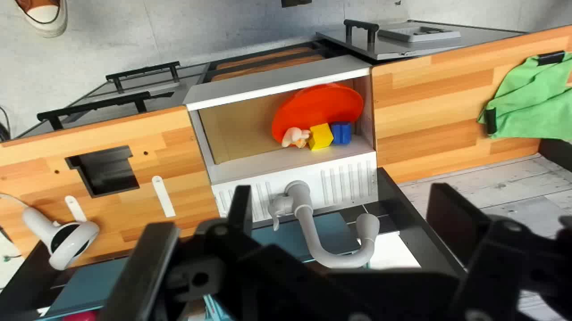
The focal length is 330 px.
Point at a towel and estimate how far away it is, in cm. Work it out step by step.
Position in the image: (532, 104)
Opposite edges: (524, 59), (524, 137)
Size in pixels = 137 − 59 = 78 px
Actual size ≈ 16.0 cm
Distance from the camera = focal length × actual size ÷ size in pixels = 330 × 16.0 ÷ 78 = 67.7 cm
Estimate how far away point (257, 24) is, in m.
1.072
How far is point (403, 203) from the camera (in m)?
0.574
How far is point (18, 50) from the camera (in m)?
1.040
